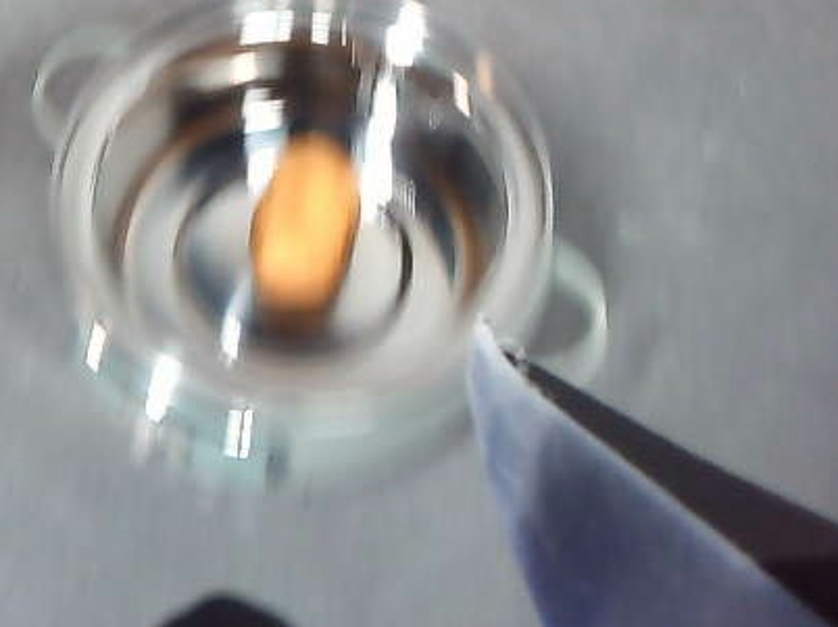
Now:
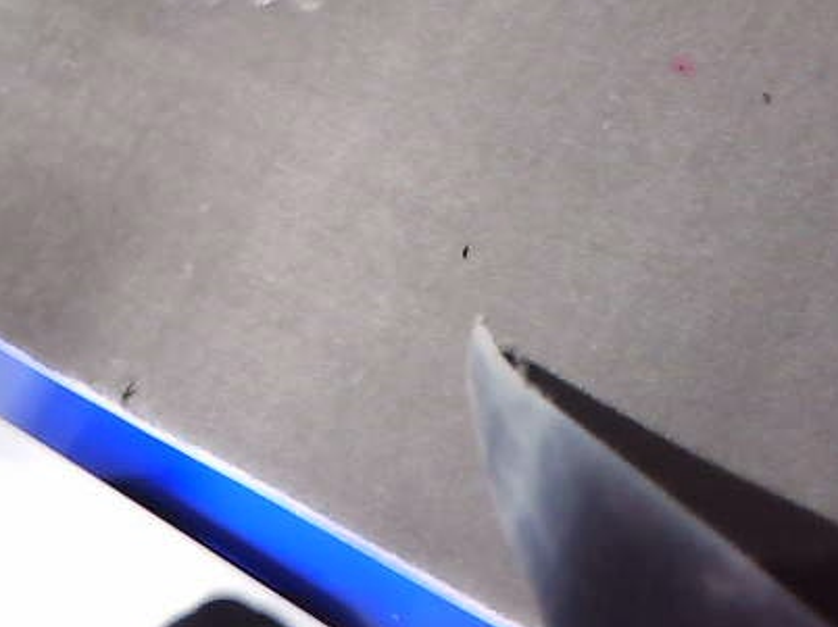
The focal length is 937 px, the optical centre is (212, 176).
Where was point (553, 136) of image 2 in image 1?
out of view
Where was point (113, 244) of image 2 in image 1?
out of view
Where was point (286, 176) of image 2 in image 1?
out of view
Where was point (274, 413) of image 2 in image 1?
out of view
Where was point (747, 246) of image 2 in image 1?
out of view
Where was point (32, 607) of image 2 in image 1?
out of view
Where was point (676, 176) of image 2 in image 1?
out of view
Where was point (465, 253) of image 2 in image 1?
out of view
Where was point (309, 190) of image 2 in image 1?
out of view
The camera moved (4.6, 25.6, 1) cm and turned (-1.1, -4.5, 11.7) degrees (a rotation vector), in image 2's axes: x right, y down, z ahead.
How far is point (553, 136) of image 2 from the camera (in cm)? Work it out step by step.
Match in image 1: out of view, so can't triangulate
Depth: about 42.7 cm
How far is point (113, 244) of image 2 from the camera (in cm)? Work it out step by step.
Match in image 1: out of view, so can't triangulate
Depth: about 45.1 cm
